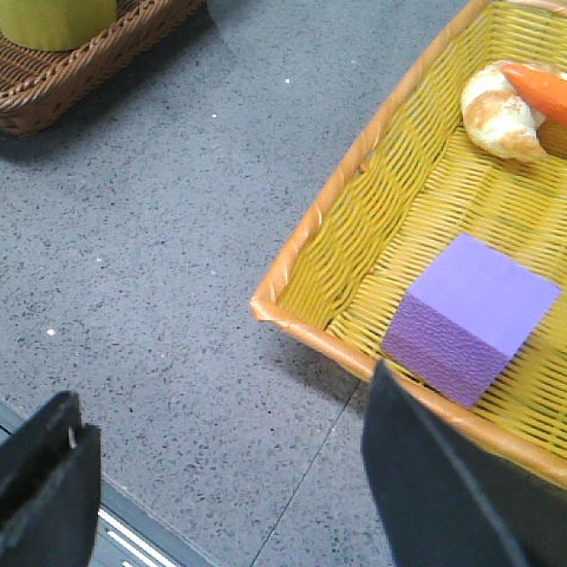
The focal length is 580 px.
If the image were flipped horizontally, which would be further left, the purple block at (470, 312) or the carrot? the carrot
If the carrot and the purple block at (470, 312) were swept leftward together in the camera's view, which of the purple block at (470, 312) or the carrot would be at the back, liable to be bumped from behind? the carrot
